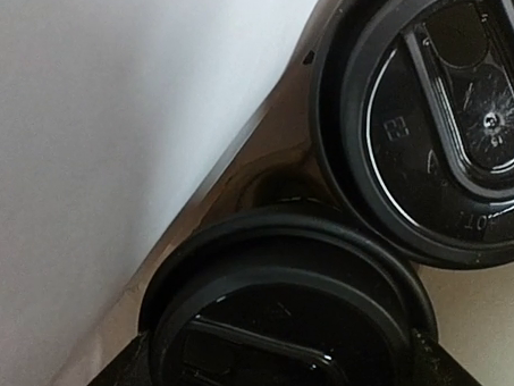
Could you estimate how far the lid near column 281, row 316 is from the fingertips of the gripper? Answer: Around 0.8 inches to the lid near column 281, row 316.
